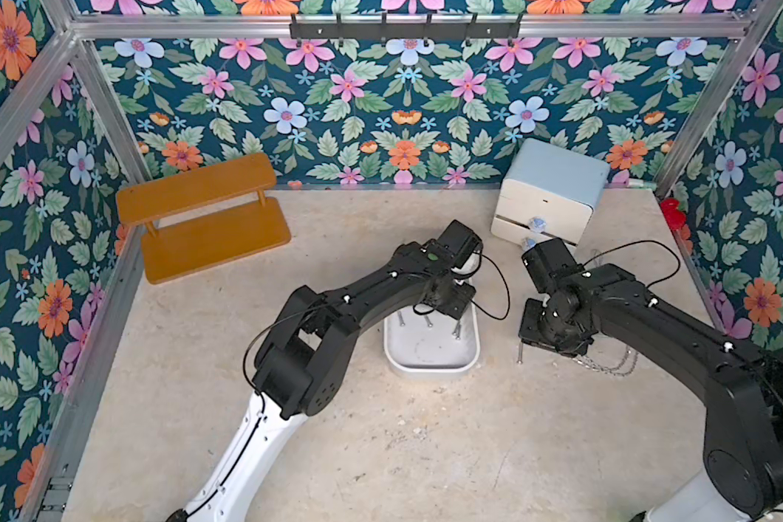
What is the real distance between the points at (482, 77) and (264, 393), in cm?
73.0
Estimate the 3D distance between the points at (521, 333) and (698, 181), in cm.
61.3
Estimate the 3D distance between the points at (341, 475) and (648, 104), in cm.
91.7
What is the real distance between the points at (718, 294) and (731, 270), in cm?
6.2
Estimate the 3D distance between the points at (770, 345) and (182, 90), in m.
1.172
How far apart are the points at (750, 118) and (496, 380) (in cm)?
66.4
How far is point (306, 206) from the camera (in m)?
1.193
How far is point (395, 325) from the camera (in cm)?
100.0
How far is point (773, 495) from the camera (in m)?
0.452
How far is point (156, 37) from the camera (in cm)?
98.6
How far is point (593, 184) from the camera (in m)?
1.019
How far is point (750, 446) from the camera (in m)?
0.451
